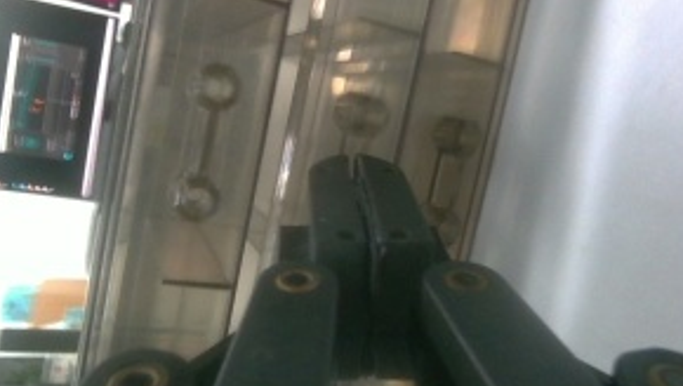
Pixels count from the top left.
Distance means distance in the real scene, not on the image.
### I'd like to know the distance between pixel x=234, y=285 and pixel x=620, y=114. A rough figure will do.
Approximately 10 centimetres

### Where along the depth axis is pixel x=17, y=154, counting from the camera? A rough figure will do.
Approximately 151 centimetres

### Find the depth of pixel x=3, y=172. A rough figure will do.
Approximately 151 centimetres

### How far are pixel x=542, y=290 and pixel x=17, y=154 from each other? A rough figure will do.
Approximately 174 centimetres

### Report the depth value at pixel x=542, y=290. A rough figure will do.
Approximately 13 centimetres

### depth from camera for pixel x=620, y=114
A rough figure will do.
Approximately 12 centimetres

